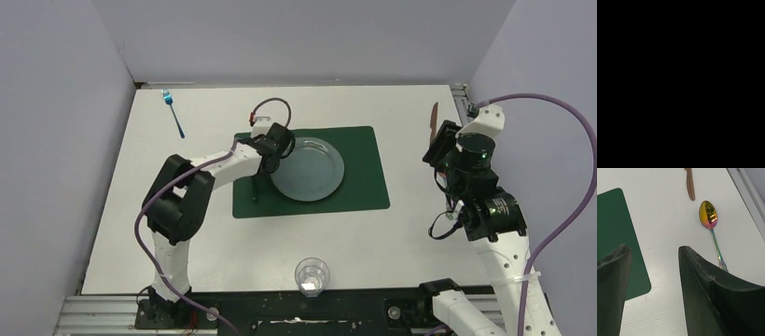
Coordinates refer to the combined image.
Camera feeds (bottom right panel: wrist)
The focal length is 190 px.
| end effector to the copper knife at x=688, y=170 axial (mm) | 375 |
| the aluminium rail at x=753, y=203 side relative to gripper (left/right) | right |
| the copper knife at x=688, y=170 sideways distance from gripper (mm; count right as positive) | 90 |
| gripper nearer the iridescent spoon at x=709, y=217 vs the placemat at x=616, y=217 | iridescent spoon |
